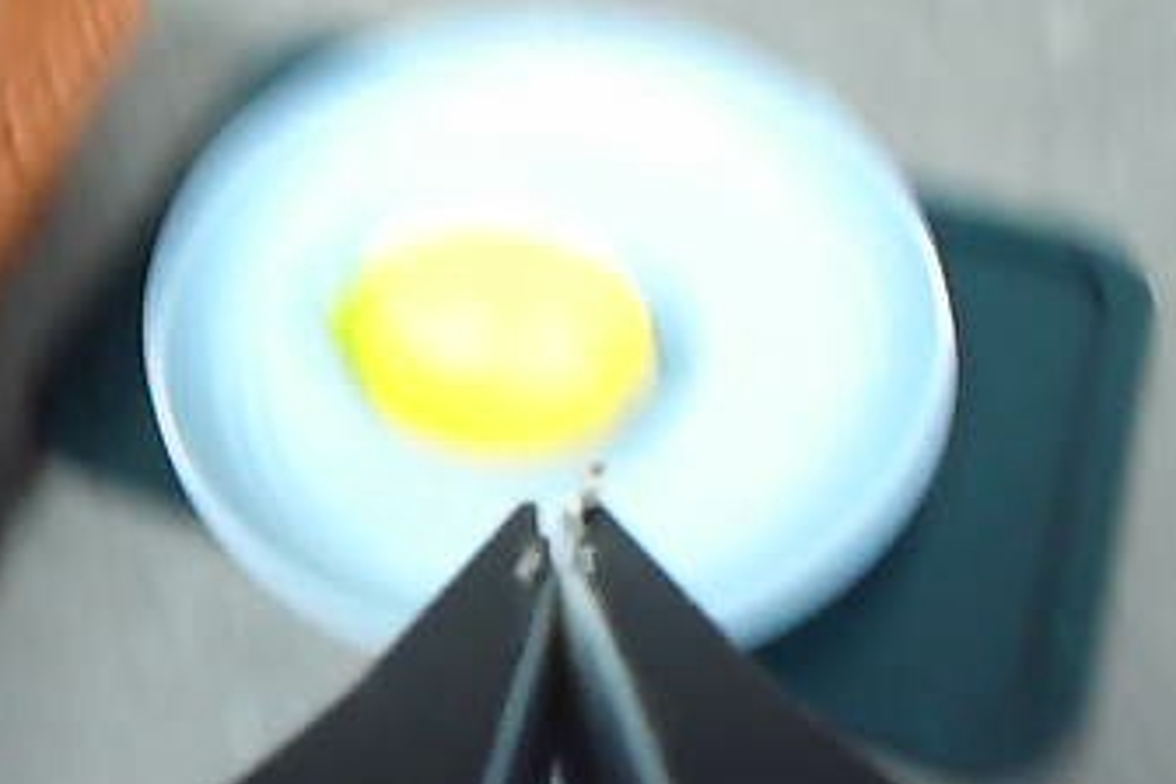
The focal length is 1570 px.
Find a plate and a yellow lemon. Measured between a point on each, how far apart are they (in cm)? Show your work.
Plate: pixel (635, 138), depth ≈ 44.2 cm
Yellow lemon: pixel (495, 341), depth ≈ 35.0 cm
Gap across the image ≈ 6.2 cm
Depth gap = 44.2 − 35.0 = 9.2 cm
Straight-line distance = √(gap across the image² + depth gap²) = √(6.2² + 9.2²) = 11.1 cm
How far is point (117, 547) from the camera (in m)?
0.379
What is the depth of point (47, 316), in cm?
42.1
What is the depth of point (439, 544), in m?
0.369
